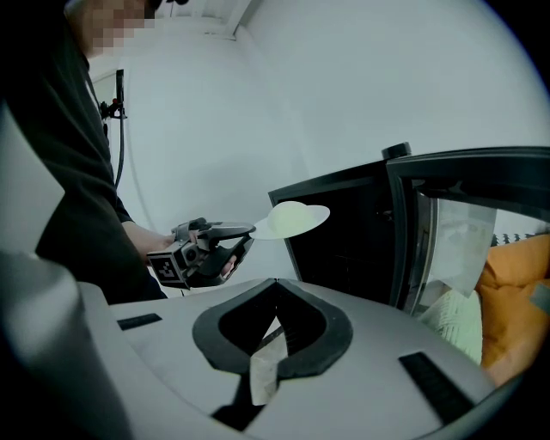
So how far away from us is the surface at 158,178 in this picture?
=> Maybe 19.5 inches.
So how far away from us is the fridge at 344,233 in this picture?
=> Maybe 19.9 inches.
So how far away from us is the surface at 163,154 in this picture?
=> Maybe 19.6 inches.
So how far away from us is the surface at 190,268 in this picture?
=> Maybe 7.0 inches.
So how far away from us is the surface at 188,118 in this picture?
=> Maybe 21.5 inches.
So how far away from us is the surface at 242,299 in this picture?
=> Maybe 2.8 inches.
